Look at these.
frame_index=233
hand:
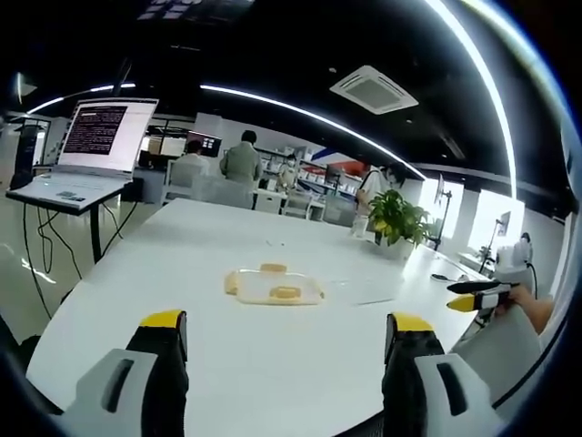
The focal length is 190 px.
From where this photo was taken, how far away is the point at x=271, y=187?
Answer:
around 5.9 meters
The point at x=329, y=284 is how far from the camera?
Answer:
around 0.5 meters
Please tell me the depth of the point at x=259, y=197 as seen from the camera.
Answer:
around 3.2 meters
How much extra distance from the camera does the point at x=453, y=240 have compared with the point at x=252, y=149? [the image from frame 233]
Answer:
around 0.8 meters
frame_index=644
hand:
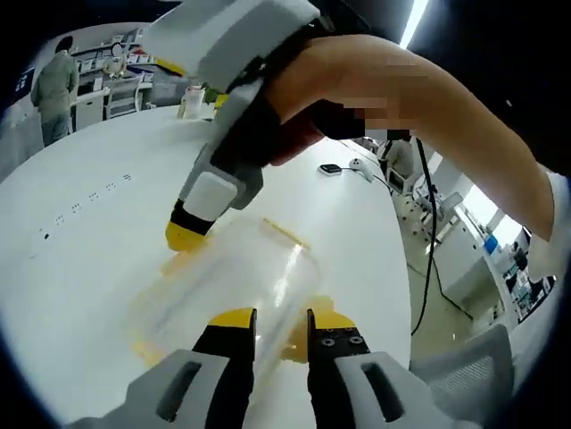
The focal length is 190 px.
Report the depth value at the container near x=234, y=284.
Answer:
around 0.2 meters
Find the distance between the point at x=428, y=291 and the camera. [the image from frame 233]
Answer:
around 0.5 meters
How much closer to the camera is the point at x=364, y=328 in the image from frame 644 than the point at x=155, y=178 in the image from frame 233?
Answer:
3.7 meters
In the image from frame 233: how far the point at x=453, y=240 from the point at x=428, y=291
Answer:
around 4.5 meters
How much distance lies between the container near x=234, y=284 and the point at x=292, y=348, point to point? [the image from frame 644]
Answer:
around 0.1 meters
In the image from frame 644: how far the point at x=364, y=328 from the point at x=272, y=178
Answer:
around 0.4 meters
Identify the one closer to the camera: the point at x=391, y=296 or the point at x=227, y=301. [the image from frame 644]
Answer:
the point at x=227, y=301
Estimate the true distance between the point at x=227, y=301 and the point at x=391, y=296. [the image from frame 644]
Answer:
around 0.3 meters
